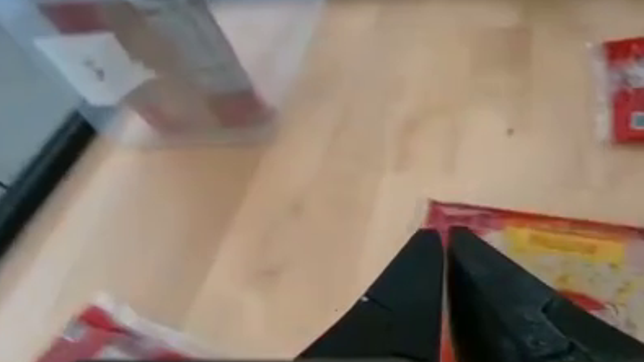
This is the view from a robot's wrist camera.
Q: depth of the point at [543, 351]
A: 6 cm
Q: what is distance of the point at [201, 67] to the camera
A: 35 cm
Q: Locate any bag and estimate the distance from the camera (centimetres). Don't guess: give NOT_FOUND if it isn't shown.
A: [584, 282], 25 cm
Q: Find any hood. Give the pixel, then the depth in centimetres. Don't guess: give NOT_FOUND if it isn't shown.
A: NOT_FOUND
